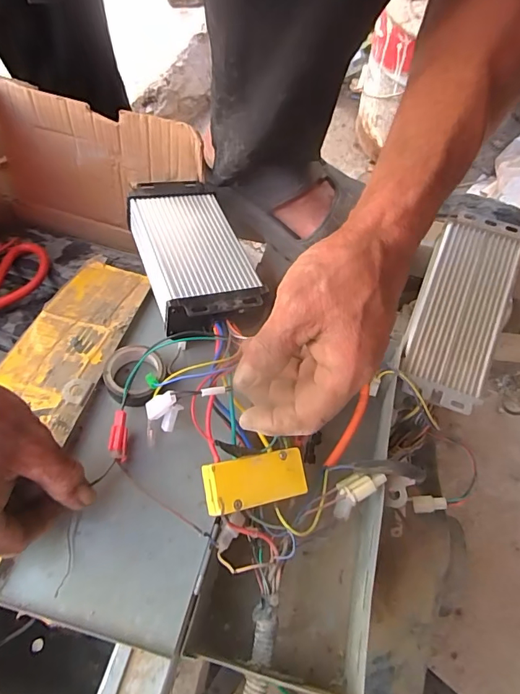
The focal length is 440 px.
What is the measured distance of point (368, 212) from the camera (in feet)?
0.81

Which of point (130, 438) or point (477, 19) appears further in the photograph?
point (130, 438)

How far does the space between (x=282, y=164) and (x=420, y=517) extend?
42.6 centimetres

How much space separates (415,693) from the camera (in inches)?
18.71

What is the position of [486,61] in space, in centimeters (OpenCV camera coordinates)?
(12.3, -15.5, 24.1)

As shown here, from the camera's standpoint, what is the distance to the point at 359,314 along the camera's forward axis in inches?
9.43

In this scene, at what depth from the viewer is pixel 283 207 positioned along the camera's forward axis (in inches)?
18.72

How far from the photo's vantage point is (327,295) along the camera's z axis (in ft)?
0.79

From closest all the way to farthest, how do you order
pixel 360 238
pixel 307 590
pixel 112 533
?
pixel 360 238 < pixel 112 533 < pixel 307 590

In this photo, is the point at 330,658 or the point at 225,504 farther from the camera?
the point at 330,658

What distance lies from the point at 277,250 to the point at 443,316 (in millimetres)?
188

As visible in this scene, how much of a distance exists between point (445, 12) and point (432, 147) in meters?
0.10

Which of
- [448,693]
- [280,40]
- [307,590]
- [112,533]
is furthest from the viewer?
[448,693]

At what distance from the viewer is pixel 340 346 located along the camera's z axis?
0.803 ft

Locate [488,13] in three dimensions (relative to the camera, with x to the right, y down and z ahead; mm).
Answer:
(125, -182, 243)

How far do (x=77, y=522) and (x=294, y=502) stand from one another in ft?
0.54

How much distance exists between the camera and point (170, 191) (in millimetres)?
450

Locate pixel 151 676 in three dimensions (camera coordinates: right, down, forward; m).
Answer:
(-0.070, 0.212, 0.287)

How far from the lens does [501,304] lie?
436 mm

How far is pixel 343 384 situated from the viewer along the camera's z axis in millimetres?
250

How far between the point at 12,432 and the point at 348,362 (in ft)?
0.64

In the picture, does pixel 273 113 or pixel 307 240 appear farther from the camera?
pixel 307 240

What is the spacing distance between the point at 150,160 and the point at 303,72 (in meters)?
0.23
